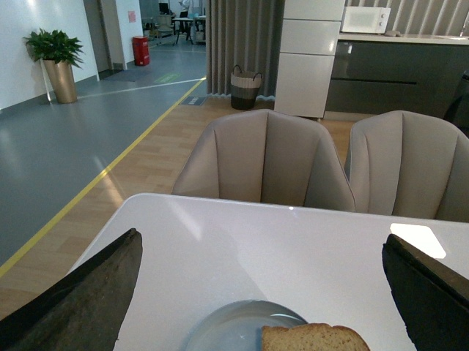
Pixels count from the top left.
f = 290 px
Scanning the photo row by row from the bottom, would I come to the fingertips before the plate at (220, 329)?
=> no
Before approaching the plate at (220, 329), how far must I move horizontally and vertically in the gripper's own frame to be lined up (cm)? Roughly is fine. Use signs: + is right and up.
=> -3, -33
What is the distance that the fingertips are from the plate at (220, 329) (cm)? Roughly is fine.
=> 38
